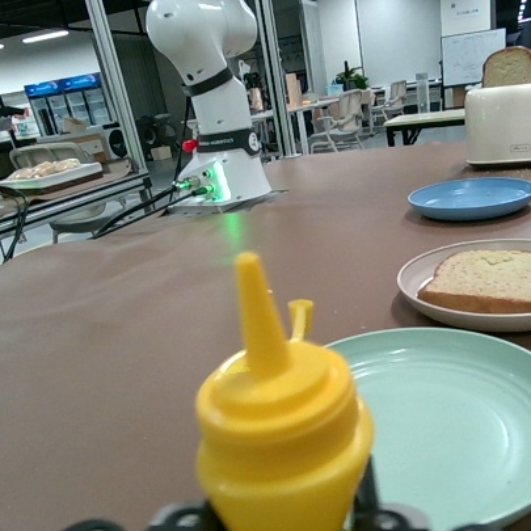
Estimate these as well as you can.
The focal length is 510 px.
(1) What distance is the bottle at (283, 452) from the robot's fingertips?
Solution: 6.7 cm
